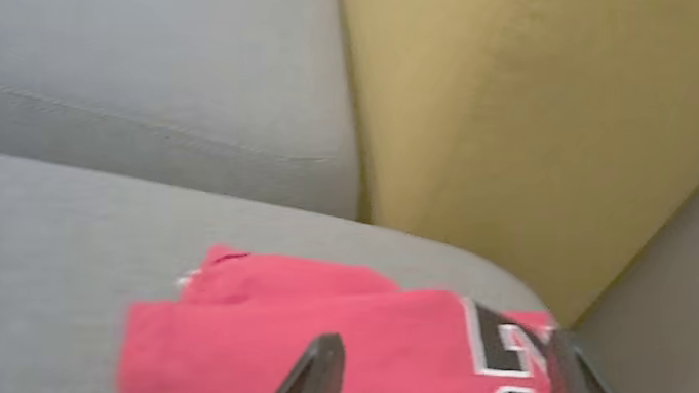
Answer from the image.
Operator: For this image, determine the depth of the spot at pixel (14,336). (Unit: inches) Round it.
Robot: 9 in.
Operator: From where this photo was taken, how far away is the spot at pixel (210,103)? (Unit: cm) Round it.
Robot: 50 cm.
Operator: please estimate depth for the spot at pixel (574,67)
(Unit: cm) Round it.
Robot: 40 cm.
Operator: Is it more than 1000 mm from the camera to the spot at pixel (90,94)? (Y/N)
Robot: N.
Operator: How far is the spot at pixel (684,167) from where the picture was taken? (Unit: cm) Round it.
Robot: 47 cm.
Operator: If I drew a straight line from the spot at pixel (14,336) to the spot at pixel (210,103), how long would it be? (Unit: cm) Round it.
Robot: 30 cm.
